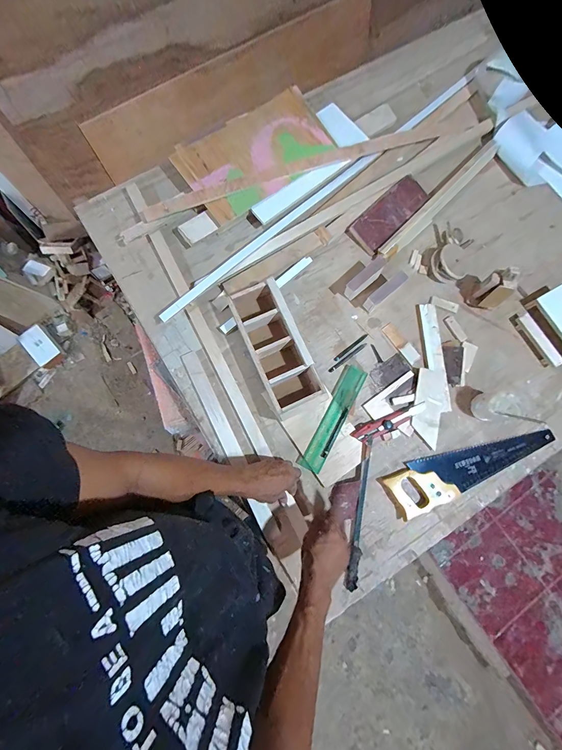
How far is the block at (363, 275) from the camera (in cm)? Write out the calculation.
Opposite edges: (344, 297), (386, 258)
Physical span across the view ≈ 13.5 cm
Apparent span = √((386 - 344)² + (297 - 258)²) = 57 px
Focal length ≈ 300 px
Depth = focal length × physical span / apparent span = 300 × 13.5 / 57 = 71.1 cm
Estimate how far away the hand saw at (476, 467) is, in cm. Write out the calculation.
Opposite edges: (392, 503), (548, 429)
Physical span across the view ≈ 38.1 cm
Apparent span = √((548 - 392)² + (503 - 429)²) = 173 px
Depth = focal length × physical span / apparent span = 300 × 38.1 / 173 = 66.1 cm
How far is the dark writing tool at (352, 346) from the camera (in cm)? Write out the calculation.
Opposite edges: (334, 361), (367, 334)
Physical span across the view ≈ 10.1 cm
Apparent span = √((367 - 334)² + (361 - 334)²) = 43 px
Depth = focal length × physical span / apparent span = 300 × 10.1 / 43 = 70.5 cm
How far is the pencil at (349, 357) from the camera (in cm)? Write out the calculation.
Opposite edges: (328, 371), (366, 343)
Physical span across the view ≈ 11.1 cm
Apparent span = √((366 - 328)² + (371 - 343)²) = 47 px
Depth = focal length × physical span / apparent span = 300 × 11.1 / 47 = 70.9 cm
